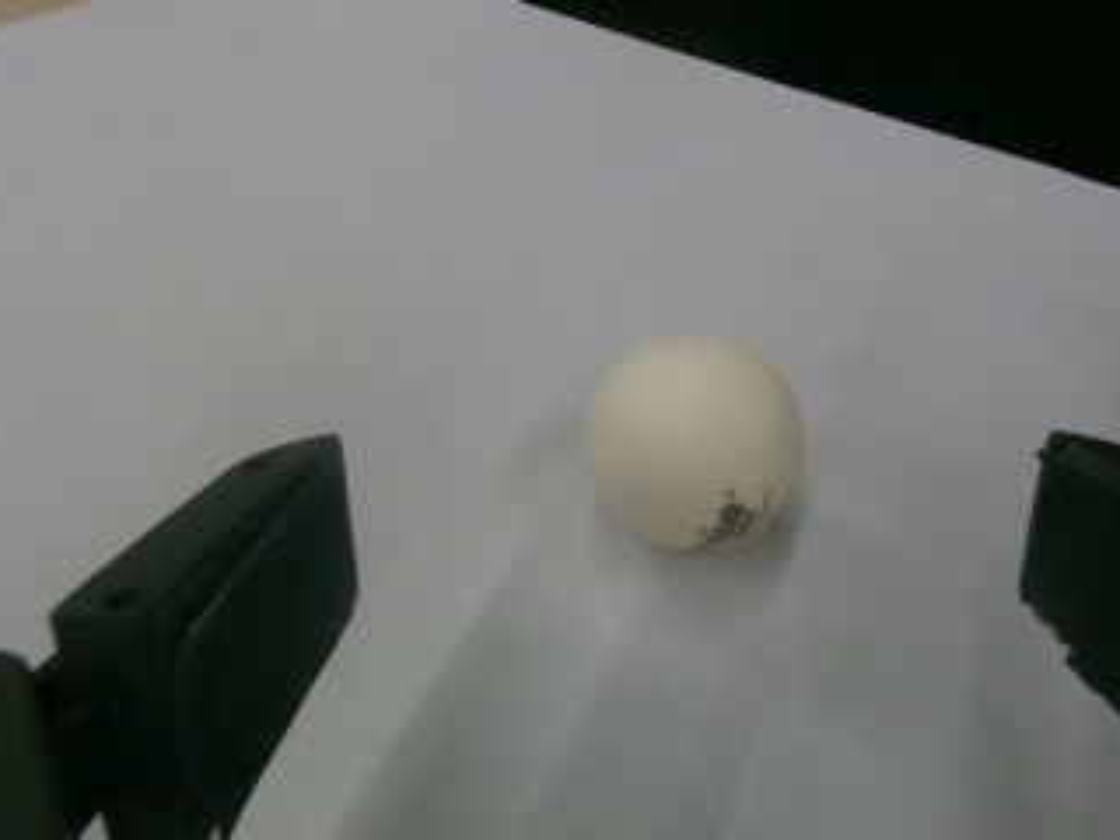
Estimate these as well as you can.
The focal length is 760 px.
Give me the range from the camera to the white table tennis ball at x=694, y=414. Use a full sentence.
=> From where the picture was taken, the white table tennis ball at x=694, y=414 is about 12.4 centimeters away.
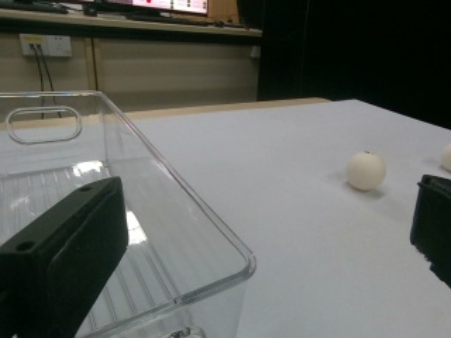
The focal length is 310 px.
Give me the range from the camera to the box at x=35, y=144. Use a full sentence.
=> From where the picture was taken, the box at x=35, y=144 is about 27.7 centimeters away.
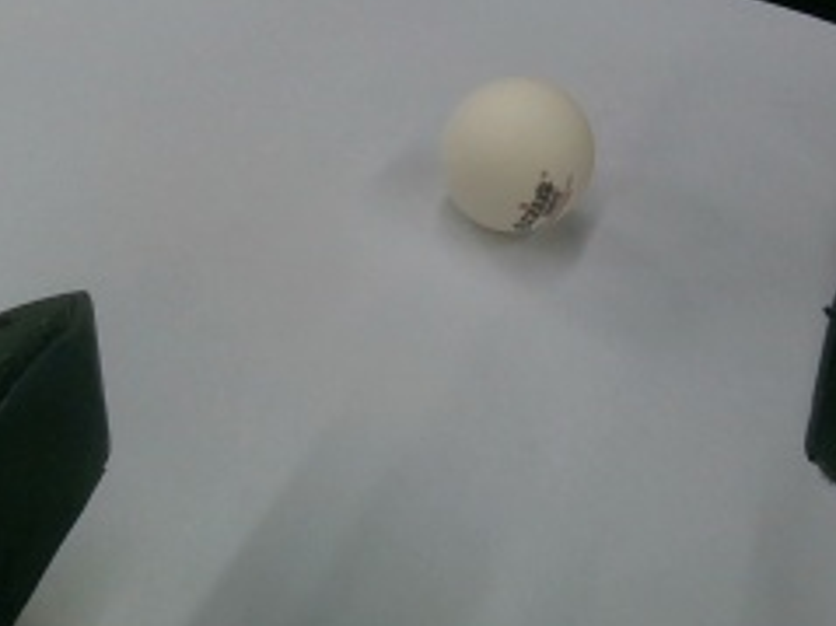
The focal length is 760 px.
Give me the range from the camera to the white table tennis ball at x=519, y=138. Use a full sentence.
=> From where the picture was taken, the white table tennis ball at x=519, y=138 is about 18.0 centimeters away.
